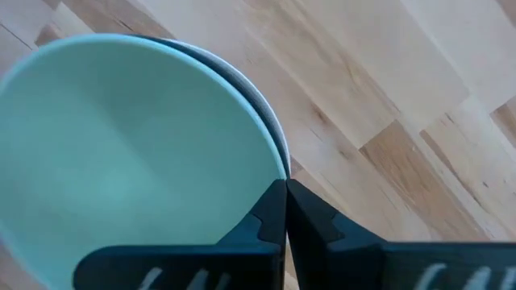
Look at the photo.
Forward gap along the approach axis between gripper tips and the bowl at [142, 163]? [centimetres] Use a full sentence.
For the fingertips to be even with the bowl at [142, 163], the arm must advance 5.6 cm.
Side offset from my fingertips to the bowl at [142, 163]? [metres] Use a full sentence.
The arm's lateral step to align the jaws with the bowl at [142, 163] is 0.087 m to the left.
